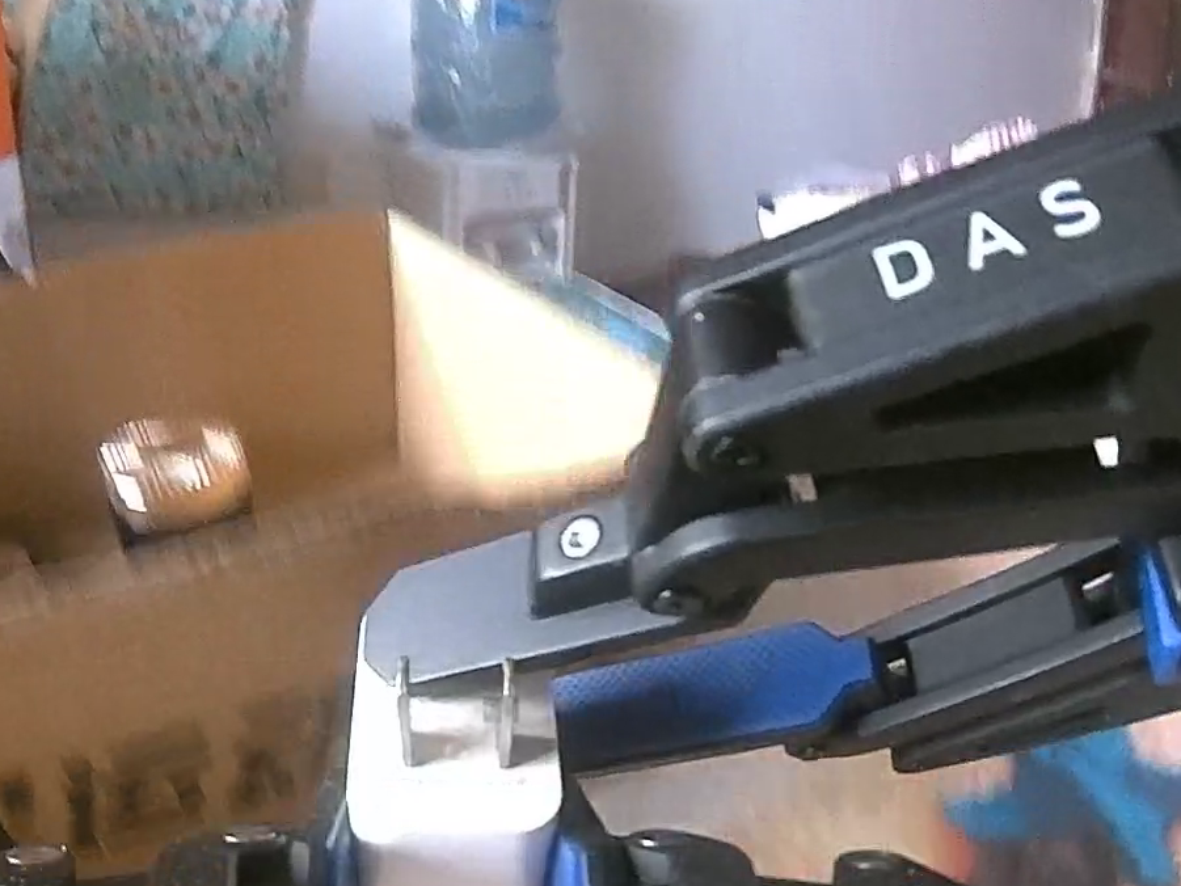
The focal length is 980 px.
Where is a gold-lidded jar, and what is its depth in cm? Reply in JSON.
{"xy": [176, 479], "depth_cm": 34.5}
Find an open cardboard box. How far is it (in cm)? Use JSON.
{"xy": [22, 718], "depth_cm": 18.2}
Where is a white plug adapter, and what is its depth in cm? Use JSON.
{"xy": [448, 849], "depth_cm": 11.7}
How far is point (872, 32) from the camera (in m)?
1.891
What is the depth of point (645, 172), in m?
1.894
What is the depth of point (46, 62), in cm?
138.5
